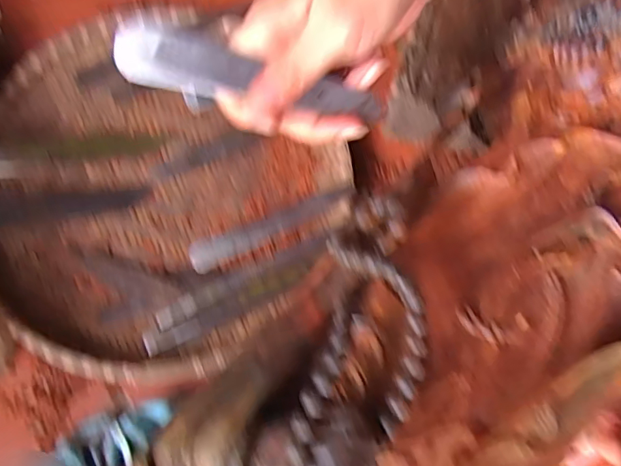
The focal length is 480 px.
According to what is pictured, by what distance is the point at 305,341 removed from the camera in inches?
8.85

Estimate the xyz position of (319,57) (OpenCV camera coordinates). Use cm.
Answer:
(0.5, -8.3, 23.4)

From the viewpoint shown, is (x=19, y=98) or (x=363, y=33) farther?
(x=19, y=98)

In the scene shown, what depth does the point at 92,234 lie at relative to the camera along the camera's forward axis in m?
0.46

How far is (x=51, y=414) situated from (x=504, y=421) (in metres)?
0.38

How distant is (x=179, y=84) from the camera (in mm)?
249

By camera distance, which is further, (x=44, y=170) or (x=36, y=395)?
(x=44, y=170)

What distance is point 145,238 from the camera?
0.46m

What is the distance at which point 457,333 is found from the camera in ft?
0.71

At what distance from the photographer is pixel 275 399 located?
204 mm

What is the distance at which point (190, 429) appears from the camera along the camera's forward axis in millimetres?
206

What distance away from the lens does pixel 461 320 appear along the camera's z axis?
0.22 m

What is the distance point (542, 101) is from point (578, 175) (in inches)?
2.58

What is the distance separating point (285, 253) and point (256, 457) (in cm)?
25.2

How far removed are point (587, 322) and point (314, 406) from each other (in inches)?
5.69

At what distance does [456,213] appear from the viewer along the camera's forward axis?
263 millimetres

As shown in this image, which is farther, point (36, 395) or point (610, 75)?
point (36, 395)

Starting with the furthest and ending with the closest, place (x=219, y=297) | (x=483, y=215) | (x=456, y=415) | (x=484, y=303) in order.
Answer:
(x=219, y=297) > (x=483, y=215) > (x=484, y=303) > (x=456, y=415)

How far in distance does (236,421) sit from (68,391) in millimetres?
303

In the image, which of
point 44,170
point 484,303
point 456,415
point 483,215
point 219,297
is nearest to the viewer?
point 456,415

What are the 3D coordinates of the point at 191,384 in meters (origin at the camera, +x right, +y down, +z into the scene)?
(-0.099, 0.126, 0.403)

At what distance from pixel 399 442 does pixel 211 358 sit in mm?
232

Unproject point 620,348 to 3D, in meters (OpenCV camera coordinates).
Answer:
(0.144, 0.054, 0.215)
